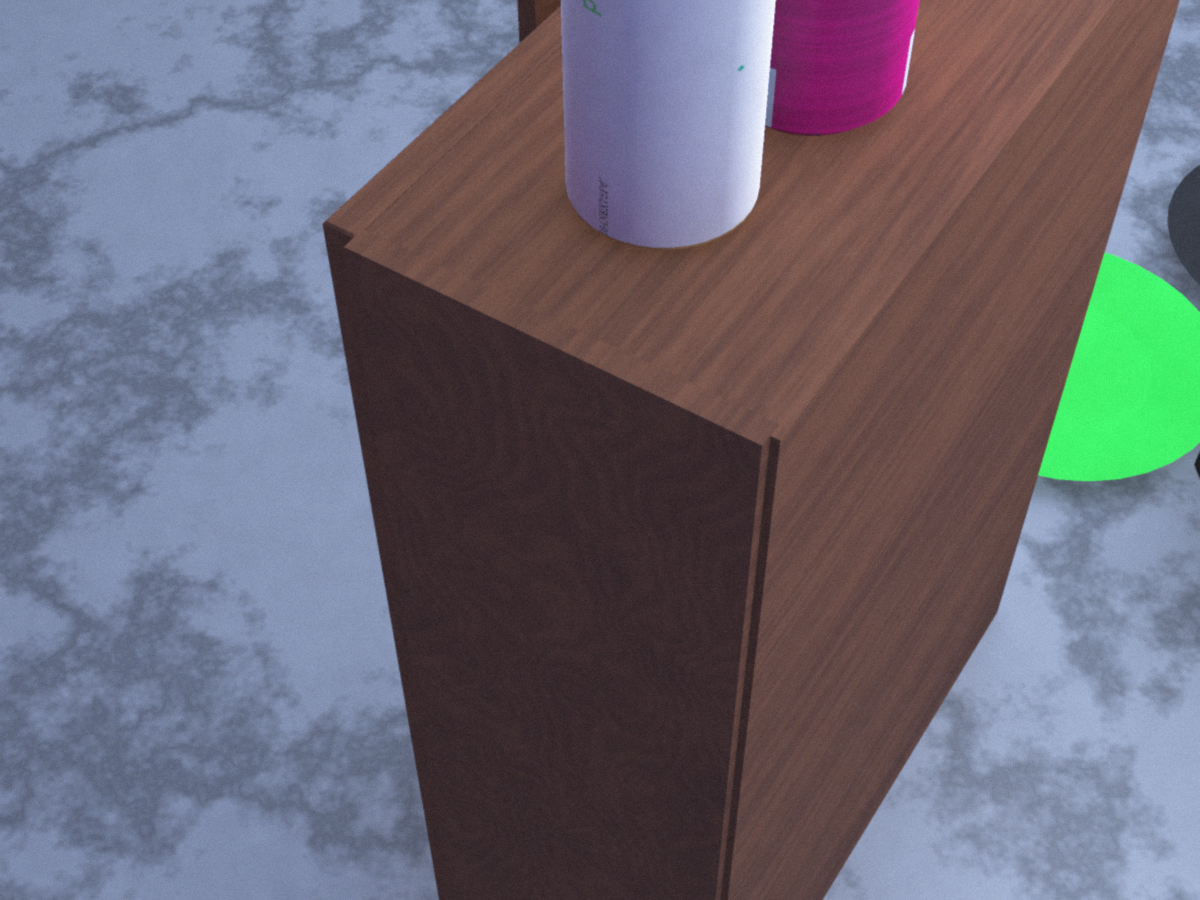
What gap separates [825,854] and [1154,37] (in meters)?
0.462

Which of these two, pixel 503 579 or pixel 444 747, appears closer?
pixel 503 579

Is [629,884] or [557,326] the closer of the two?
[557,326]

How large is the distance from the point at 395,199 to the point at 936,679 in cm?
56.4

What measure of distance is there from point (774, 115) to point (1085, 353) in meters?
0.755

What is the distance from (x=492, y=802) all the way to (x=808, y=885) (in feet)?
0.709

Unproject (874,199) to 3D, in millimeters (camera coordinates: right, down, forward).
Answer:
(94, -86, 596)

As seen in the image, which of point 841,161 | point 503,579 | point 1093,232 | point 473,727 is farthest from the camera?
point 1093,232

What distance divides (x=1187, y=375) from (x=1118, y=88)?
57.4 cm

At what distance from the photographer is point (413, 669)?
2.560 feet

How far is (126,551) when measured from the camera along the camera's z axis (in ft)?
3.903

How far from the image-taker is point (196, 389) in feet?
4.214

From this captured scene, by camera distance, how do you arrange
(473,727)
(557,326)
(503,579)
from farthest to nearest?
1. (473,727)
2. (503,579)
3. (557,326)

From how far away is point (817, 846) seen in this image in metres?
0.921

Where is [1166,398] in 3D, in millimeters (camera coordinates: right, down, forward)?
(411, -37, 1263)

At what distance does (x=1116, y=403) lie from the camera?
4.152 feet

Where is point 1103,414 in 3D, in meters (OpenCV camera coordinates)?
(0.364, -0.026, 1.259)

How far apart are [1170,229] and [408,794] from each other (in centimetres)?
74.6

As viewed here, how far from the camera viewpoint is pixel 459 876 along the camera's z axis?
0.926 metres

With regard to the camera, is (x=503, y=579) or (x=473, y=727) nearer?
(x=503, y=579)

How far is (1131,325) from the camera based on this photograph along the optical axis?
4.310ft

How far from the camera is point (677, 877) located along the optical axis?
770mm

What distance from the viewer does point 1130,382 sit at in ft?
4.195
